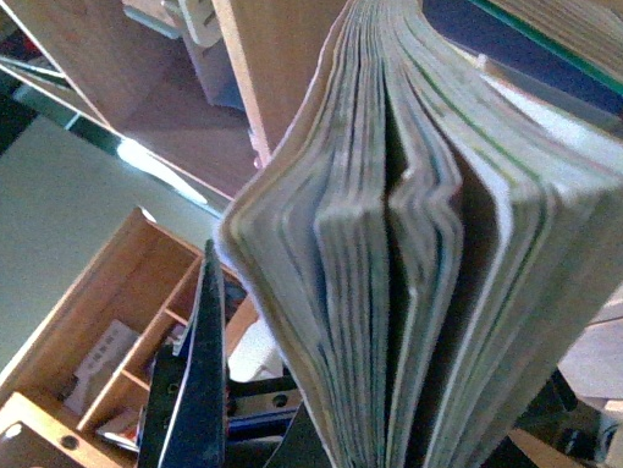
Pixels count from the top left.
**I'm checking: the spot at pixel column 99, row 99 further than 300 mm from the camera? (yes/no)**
Yes

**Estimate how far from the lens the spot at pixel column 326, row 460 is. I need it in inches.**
It's roughly 2.6 in from the lens.

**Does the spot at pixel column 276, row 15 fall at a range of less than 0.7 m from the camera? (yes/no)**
Yes

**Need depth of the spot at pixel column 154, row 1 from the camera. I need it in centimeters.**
43.9 cm.

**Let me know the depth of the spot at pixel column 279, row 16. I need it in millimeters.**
It's roughly 338 mm from the lens.

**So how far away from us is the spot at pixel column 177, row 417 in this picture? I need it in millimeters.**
Somewhere near 162 mm.

